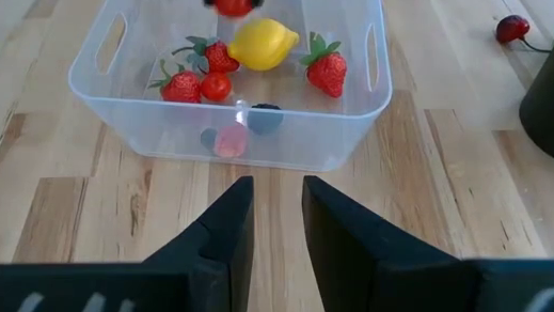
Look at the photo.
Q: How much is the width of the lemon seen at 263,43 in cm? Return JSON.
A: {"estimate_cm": 4.3}
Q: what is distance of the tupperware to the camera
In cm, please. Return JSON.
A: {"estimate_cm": 34.0}
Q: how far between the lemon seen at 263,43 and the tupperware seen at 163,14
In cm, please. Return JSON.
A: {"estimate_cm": 12.3}
